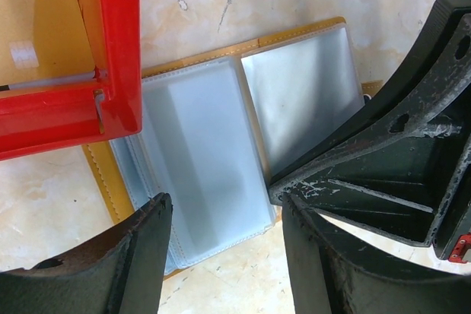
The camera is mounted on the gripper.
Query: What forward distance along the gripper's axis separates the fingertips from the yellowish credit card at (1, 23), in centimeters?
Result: 4.2
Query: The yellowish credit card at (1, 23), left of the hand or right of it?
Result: left
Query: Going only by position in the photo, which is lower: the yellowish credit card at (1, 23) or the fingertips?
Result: the fingertips
